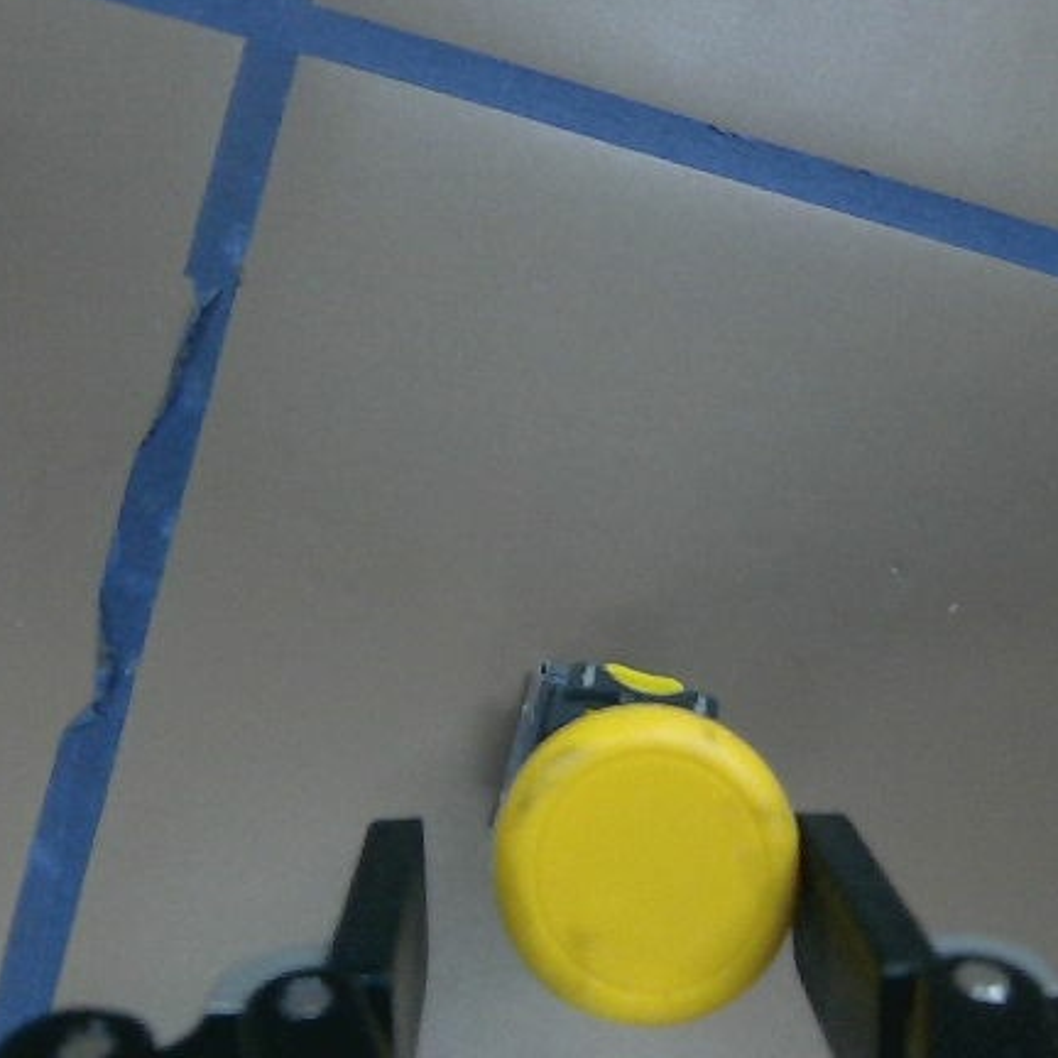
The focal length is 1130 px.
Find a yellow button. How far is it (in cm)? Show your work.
Position in the image: (645, 831)
Edge pixels: (495, 863), (797, 863)
Span in pixels = 797 − 495 = 302 px
Actual span ≈ 3.7 cm
Distance from the camera = focal length × actual span ÷ span in pixels = 1130 × 3.7 ÷ 302 = 13.8 cm
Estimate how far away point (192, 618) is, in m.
0.205
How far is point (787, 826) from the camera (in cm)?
14.1
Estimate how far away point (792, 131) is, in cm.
22.9
